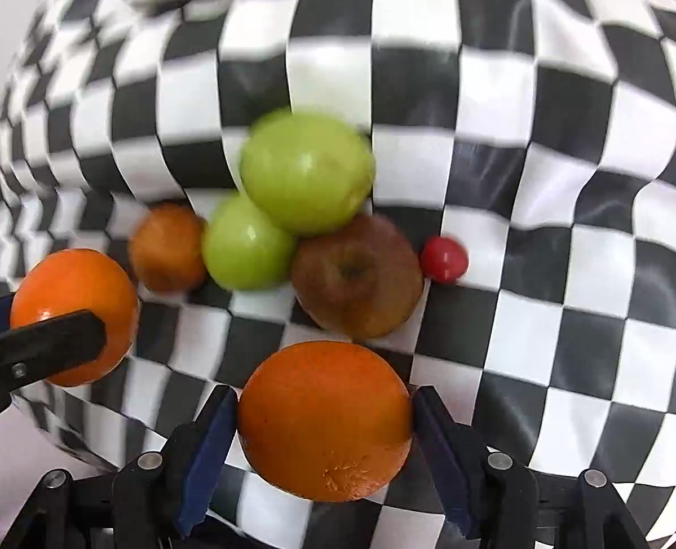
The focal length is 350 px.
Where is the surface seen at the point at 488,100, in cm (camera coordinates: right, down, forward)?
(6.8, -8.0, 13.2)

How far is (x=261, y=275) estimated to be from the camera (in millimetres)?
190

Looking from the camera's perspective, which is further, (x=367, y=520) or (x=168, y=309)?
(x=168, y=309)

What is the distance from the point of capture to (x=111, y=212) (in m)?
0.235

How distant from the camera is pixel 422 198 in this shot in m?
0.181

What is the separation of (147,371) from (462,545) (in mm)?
244

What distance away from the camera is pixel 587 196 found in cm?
14.6

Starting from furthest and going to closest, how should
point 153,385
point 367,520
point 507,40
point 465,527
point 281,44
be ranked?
point 153,385, point 367,520, point 281,44, point 507,40, point 465,527

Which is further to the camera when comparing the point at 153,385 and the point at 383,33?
the point at 153,385

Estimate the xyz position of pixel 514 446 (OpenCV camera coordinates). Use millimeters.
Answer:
(101, 94, 160)

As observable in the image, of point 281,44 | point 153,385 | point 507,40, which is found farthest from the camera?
point 153,385

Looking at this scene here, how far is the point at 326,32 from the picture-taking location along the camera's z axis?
13.5 centimetres

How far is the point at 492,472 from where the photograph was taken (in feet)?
0.215

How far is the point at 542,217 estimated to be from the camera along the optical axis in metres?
0.159

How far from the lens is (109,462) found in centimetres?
22.8

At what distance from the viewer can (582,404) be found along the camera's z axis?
0.480 feet

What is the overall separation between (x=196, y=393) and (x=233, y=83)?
19.1 centimetres

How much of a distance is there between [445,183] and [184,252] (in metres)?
0.156

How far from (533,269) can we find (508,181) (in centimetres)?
4.8

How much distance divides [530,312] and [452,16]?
0.503 ft

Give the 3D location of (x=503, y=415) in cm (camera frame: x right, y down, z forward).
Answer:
(9.3, 7.7, 16.7)

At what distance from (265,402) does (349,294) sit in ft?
0.255

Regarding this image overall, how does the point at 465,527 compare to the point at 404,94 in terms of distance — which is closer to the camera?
the point at 465,527
